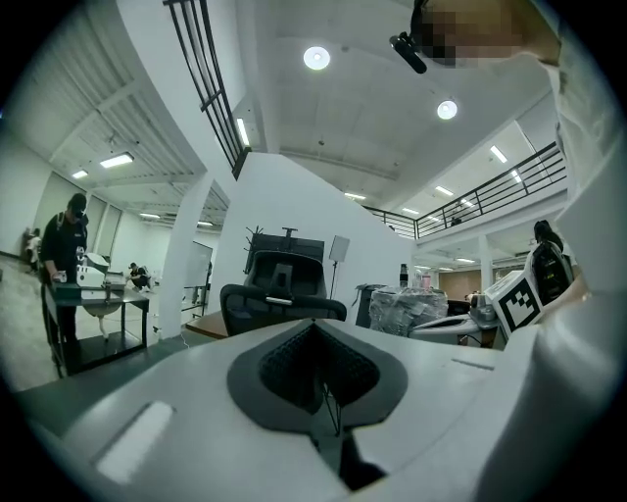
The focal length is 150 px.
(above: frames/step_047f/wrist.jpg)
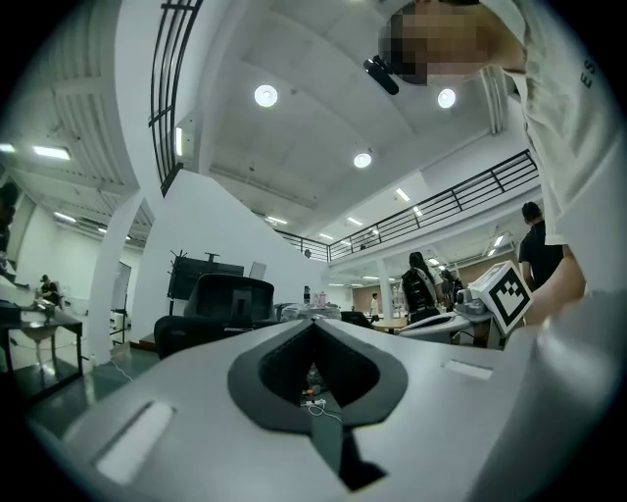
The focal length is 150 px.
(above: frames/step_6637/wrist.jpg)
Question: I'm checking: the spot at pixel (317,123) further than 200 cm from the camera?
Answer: yep

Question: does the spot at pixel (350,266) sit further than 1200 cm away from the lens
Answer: nope

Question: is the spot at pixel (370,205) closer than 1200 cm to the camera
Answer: yep

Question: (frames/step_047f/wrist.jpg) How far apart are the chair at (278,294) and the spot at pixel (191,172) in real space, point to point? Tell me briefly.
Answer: About 297 cm apart.

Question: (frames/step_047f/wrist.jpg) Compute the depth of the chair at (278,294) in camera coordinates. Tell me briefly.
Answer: 47 cm, roughly.

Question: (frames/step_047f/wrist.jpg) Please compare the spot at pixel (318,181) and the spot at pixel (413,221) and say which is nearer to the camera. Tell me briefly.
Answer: The spot at pixel (318,181) is nearer.

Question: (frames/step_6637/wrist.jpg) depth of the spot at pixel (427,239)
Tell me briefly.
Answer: Somewhere near 333 cm.

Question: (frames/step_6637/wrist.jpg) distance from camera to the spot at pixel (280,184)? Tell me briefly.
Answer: Depth: 623 cm.

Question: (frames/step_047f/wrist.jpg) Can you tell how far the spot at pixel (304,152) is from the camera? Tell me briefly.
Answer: Estimated at 555 cm.

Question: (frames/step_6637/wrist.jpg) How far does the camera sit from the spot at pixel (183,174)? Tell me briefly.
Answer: The depth is 238 cm.

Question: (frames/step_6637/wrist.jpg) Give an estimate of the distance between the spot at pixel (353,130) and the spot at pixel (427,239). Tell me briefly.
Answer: Roughly 406 cm in a straight line.

